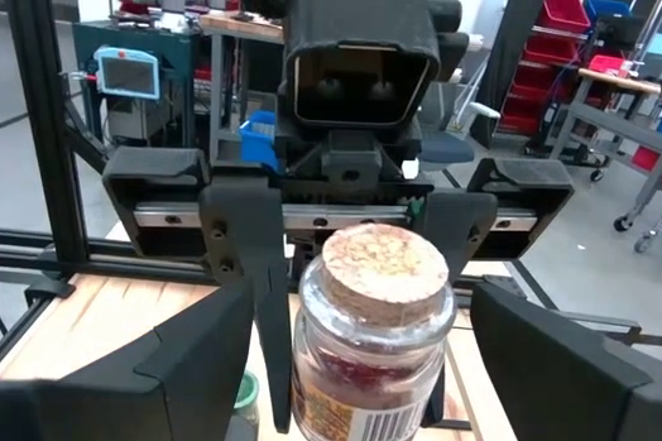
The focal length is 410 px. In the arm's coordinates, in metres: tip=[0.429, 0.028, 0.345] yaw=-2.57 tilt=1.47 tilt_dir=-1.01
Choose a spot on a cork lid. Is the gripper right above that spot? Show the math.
Cork lid: at (384, 269)
Spot straight below the gripper: (365, 298)
Error right in the image ~ 0.002 m
Error up in the image ~ -0.006 m (measured in the arm's xy plane; from this camera angle, the point appears above the landing spot)
Image right, in the arm's axes = (cos(yaw), sin(yaw)) = (cos(-2.57), sin(-2.57)) = (-0.841, -0.541)
Image up, in the arm's axes = (-sin(yaw), cos(yaw)) = (0.541, -0.841)
Move = error right * image right + error up * image up = 0.002 * (-0.841, -0.541) + (-0.006) * (0.541, -0.841) = (-0.005, 0.004) m
New position = tip + move = (0.429, 0.028) + (-0.005, 0.004) = (0.424, 0.032) m
Distance to move = sqrt((-0.005)**2 + 0.004**2) = 0.006 m
Lined up (within 0.02 m)? 0.006 < 0.02, so yes
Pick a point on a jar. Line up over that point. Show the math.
Jar: at (377, 314)
Spot straight below the gripper: (365, 298)
Error right in the image ~ 0.000 m
Error up in the image ~ -0.015 m
Image right, in the arm's axes = (cos(yaw), sin(yaw)) = (cos(-2.57), sin(-2.57)) = (-0.841, -0.541)
Image up, in the arm's axes = (-sin(yaw), cos(yaw)) = (0.541, -0.841)
Move = error right * image right + error up * image up = 0.000 * (-0.841, -0.541) + (-0.015) * (0.541, -0.841) = (-0.008, 0.013) m
New position = tip + move = (0.429, 0.028) + (-0.008, 0.013) = (0.421, 0.041) m
Distance to move = sqrt((-0.008)**2 + 0.013**2) = 0.015 m
Lined up already (within 0.02 m)? 0.015 < 0.02, so yes
